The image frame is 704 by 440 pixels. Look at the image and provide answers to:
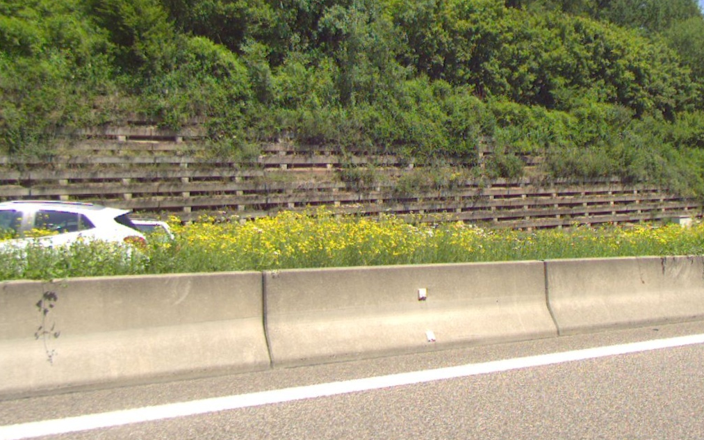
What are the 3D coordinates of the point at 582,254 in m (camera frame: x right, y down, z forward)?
(3.29, 0.46, 9.71)

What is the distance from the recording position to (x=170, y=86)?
97.1ft

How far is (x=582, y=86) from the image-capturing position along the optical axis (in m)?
48.4

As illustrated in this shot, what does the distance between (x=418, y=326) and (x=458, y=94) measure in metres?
32.5

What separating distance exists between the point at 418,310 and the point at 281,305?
1.53 meters

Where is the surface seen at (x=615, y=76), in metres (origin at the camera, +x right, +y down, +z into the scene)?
(19.27, -10.05, 49.44)

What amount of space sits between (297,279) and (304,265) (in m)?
0.78

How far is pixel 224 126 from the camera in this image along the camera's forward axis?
30496 mm

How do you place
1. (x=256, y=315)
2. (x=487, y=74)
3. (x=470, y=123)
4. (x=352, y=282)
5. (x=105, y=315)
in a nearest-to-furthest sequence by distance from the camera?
(x=105, y=315) → (x=256, y=315) → (x=352, y=282) → (x=470, y=123) → (x=487, y=74)

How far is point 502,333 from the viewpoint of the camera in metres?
7.37

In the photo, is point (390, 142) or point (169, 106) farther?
point (390, 142)

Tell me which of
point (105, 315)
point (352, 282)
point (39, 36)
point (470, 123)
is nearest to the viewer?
point (105, 315)

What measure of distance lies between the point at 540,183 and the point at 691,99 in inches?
983

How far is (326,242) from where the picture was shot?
6912mm

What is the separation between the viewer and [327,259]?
7196 millimetres

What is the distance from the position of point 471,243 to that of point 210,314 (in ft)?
12.4

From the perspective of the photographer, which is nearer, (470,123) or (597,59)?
(470,123)

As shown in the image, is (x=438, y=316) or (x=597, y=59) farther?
(x=597, y=59)

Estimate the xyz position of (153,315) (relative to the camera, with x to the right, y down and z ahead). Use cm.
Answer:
(-163, 75, 567)

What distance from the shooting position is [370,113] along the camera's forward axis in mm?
34160

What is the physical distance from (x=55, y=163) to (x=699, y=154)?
136 feet

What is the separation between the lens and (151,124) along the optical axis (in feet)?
95.5

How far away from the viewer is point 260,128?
103ft
